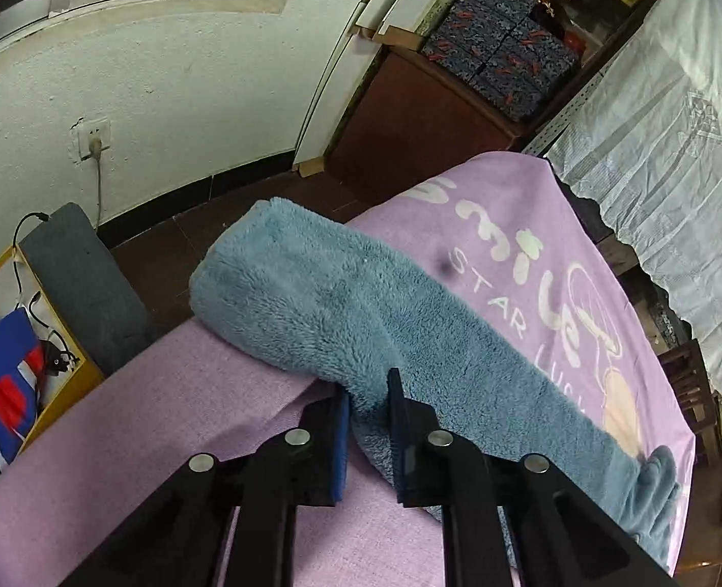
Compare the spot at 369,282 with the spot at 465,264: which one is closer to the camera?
spot at 369,282
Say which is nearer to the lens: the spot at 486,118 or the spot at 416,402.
spot at 416,402
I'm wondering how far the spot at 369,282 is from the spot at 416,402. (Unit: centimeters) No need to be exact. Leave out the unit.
7
